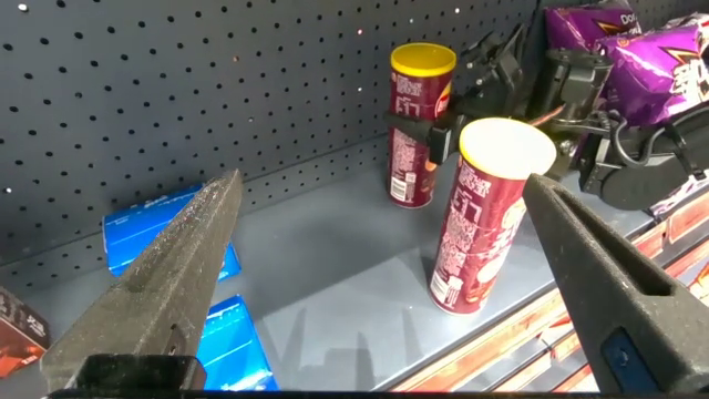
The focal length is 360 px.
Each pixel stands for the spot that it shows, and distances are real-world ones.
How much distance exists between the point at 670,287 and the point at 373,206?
1.455 feet

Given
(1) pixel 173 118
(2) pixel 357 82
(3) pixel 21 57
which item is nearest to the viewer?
(3) pixel 21 57

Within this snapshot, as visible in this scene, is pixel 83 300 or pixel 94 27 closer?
pixel 94 27

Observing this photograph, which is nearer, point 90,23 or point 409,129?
point 90,23

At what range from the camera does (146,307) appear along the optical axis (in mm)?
73

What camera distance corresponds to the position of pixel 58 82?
0.316m

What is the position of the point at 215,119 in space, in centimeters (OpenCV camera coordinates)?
(-16.1, -10.1, 41.4)

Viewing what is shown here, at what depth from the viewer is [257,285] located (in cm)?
43.4

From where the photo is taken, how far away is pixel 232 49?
37.2 cm

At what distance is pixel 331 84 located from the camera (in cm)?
46.1

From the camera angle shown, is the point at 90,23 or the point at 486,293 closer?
the point at 90,23

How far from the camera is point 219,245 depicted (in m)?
0.107

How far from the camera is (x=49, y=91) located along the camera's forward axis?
0.317m

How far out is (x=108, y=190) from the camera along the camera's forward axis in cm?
40.5

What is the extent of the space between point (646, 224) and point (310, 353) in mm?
481

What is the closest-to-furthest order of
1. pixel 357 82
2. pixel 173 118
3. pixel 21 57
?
pixel 21 57 → pixel 173 118 → pixel 357 82

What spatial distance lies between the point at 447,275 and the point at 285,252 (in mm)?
212

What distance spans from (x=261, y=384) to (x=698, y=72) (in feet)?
2.125

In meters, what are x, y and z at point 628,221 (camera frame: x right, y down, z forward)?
(0.381, 0.020, 0.496)

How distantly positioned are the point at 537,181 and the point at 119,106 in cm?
38.6

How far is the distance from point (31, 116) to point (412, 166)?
39.4 cm

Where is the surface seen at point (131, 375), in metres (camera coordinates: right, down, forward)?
(-0.039, 0.029, 0.062)

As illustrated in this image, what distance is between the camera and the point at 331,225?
1.637 ft
